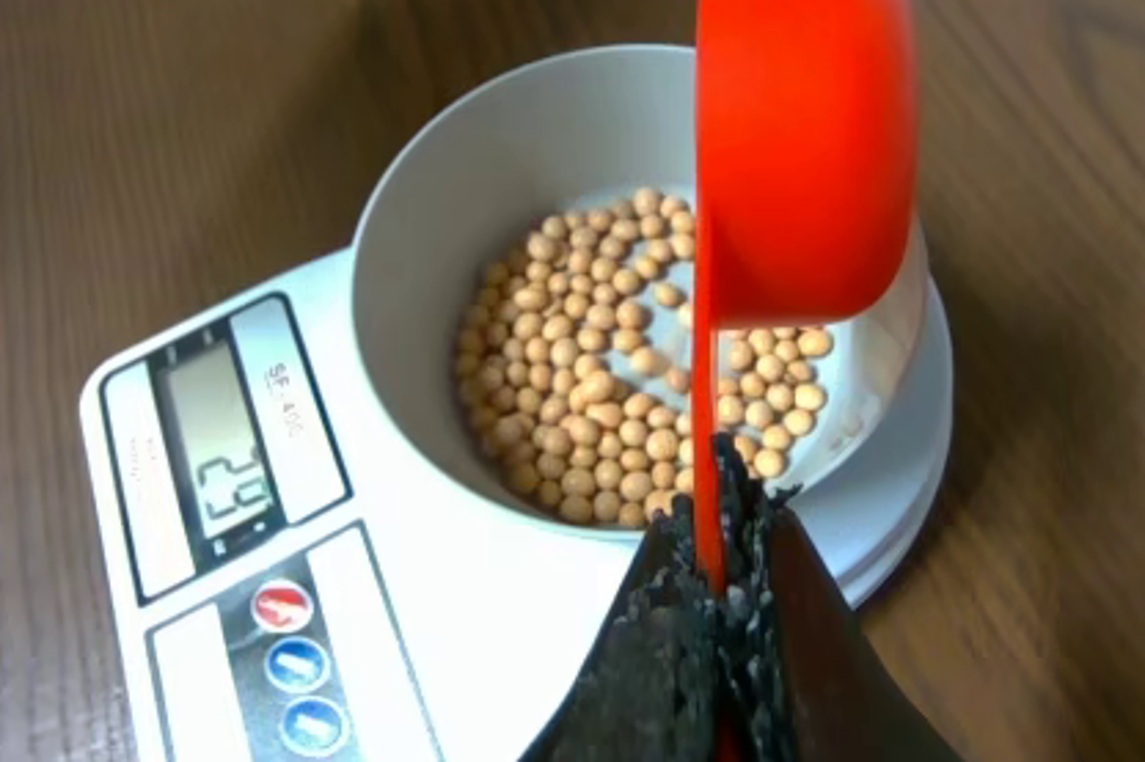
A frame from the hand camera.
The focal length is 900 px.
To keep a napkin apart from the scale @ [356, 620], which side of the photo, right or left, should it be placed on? right
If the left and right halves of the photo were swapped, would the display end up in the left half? no
